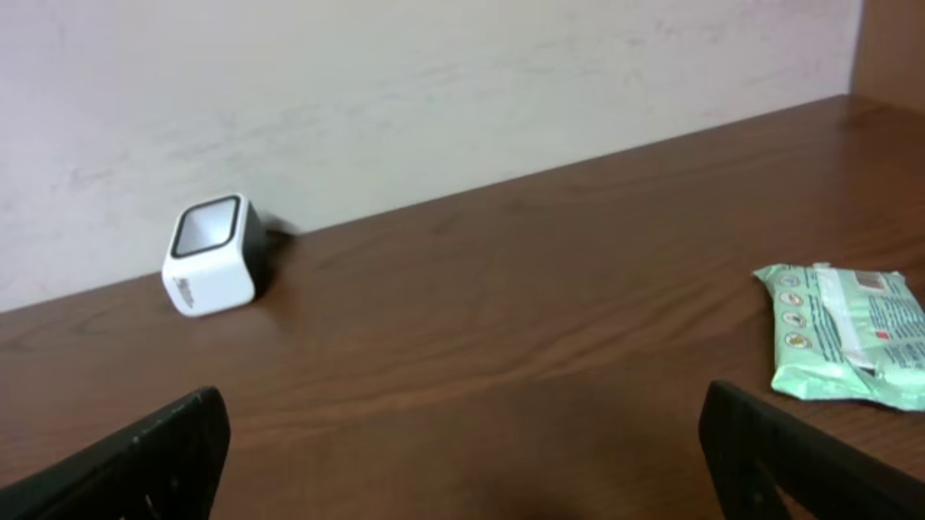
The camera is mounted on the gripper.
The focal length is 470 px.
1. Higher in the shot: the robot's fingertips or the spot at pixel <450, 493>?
The robot's fingertips
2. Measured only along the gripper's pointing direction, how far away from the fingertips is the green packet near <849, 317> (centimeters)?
About 16.6 cm
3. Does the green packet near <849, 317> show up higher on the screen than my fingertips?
Yes
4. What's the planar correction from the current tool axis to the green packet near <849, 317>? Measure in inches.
9.1 in to the right; 2.9 in down
